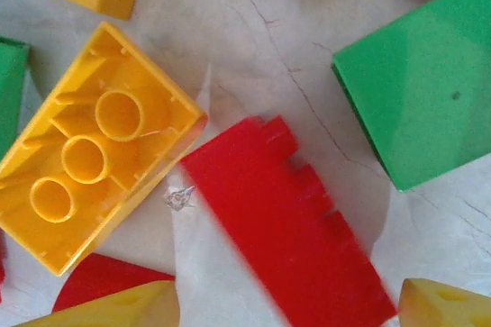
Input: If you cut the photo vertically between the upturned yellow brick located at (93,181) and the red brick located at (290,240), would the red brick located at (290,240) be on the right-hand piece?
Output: Yes
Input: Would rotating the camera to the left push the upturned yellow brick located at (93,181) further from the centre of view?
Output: No
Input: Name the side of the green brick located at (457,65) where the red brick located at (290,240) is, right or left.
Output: Left
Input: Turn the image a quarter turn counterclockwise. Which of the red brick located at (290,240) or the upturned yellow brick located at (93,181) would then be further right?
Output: The red brick
